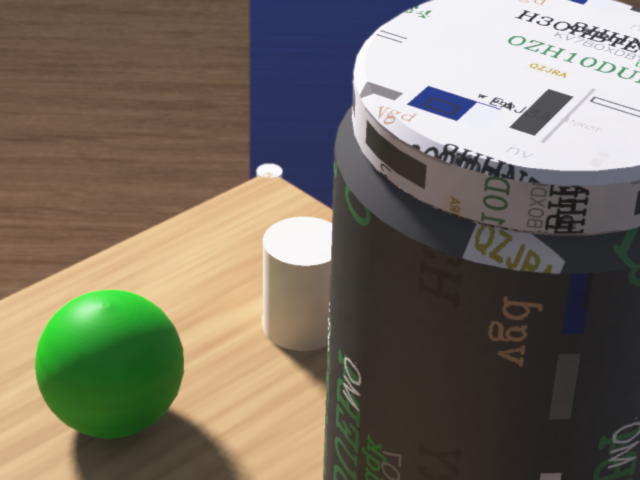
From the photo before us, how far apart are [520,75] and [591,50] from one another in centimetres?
2.0

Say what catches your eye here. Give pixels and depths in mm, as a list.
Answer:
- cap (297, 283): 441 mm

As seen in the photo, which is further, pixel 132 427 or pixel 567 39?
pixel 132 427

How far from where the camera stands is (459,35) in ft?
1.092

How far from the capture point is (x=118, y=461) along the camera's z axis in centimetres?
41.6

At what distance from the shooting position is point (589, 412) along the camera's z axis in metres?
0.320

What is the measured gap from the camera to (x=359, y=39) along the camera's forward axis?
2322 mm

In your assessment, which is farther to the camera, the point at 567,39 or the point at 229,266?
the point at 229,266

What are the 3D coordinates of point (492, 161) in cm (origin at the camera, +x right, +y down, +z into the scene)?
(3.2, -1.5, 29.3)

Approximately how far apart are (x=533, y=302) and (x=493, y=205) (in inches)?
0.85

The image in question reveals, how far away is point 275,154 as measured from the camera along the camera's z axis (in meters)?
2.440

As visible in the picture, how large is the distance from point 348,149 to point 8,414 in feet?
0.503

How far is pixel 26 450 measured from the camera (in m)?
0.418

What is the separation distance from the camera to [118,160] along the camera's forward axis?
320.7cm

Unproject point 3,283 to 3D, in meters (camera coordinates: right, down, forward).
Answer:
(-0.582, 0.080, 2.859)

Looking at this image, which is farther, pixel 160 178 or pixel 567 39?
pixel 160 178

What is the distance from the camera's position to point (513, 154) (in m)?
0.295

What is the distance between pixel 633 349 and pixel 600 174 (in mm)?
43
